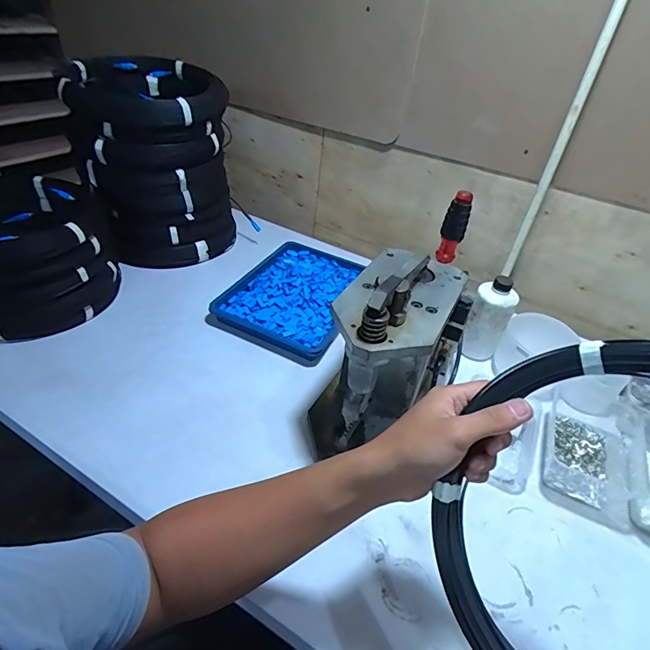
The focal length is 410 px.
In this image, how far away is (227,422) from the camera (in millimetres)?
642

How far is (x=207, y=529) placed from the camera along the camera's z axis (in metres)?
0.348

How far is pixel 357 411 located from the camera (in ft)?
1.740

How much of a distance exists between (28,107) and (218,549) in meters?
1.404

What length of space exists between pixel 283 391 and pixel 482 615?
0.426 meters

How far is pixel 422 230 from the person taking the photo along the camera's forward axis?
1.028 metres

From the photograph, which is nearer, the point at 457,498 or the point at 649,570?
the point at 457,498

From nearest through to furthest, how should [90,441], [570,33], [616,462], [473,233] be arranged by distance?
1. [90,441]
2. [616,462]
3. [570,33]
4. [473,233]

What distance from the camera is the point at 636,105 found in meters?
0.718

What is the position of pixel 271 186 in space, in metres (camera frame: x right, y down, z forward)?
(-0.153, -0.399, 1.187)

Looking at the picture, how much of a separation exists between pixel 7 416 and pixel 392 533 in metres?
0.547

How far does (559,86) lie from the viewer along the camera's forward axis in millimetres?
805

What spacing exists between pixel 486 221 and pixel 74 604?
97.0cm

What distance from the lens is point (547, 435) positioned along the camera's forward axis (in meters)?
0.635

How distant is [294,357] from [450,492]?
0.433 m

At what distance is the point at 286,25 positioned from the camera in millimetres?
841

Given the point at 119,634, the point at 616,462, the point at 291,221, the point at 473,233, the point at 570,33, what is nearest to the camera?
the point at 119,634

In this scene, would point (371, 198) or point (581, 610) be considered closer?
point (581, 610)

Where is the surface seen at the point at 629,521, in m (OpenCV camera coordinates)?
(0.415, 0.268, 0.562)

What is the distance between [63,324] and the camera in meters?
0.695

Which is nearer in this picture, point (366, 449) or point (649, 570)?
point (366, 449)

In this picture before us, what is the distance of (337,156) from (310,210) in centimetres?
18.9

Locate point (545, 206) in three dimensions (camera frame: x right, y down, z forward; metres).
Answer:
(0.465, -0.250, 0.869)
